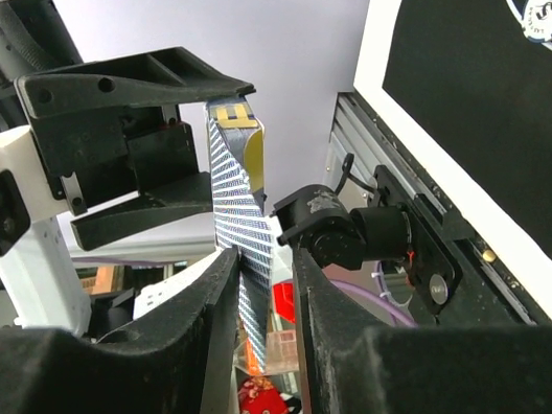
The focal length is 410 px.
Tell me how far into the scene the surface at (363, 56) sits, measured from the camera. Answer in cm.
About 57.4 centimetres
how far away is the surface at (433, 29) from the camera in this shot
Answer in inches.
About 16.1 inches
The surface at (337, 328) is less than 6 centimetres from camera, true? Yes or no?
No
